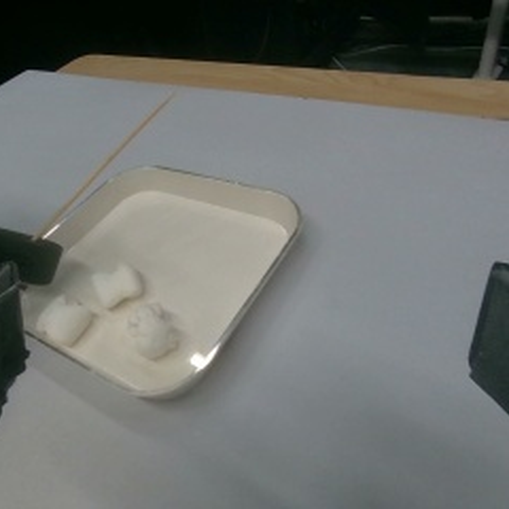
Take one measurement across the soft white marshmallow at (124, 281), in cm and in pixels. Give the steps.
Actual size ≈ 2.4 cm
Edges: (99, 293), (138, 276)
Size in the image = √((138 - 99)² + (293 - 276)²) = 43 px
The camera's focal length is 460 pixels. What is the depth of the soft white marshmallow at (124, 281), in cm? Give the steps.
Depth = focal length · actual size / size in the image = 460 · 2.4 / 43 = 25.7 cm
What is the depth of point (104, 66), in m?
0.600
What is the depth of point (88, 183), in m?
0.373
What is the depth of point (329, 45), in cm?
178.7
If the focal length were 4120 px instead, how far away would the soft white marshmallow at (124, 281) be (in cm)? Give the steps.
Depth = focal length · actual size / size in the image = 4120 · 2.4 / 43 = 230.0 cm
